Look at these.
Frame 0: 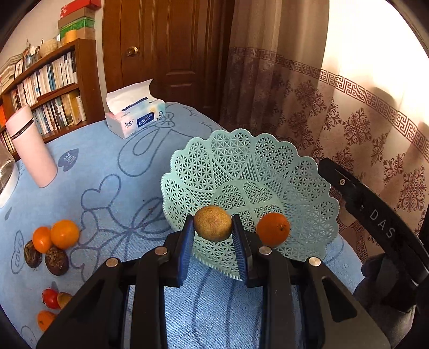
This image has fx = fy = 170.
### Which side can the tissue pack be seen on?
Left

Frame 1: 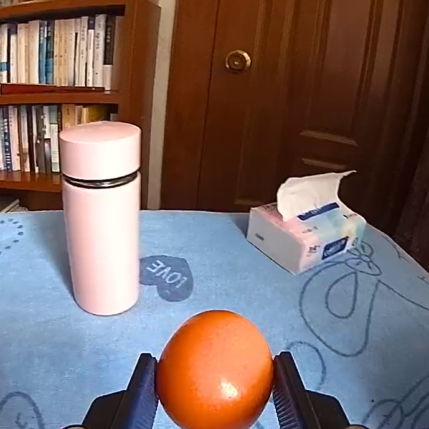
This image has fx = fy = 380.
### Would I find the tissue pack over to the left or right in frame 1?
Right

